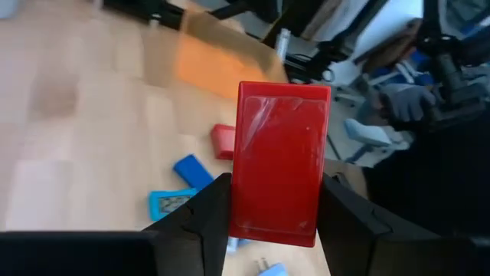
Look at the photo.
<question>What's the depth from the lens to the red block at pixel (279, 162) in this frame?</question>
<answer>4 inches</answer>
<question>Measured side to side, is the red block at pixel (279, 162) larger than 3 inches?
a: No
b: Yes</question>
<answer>a</answer>
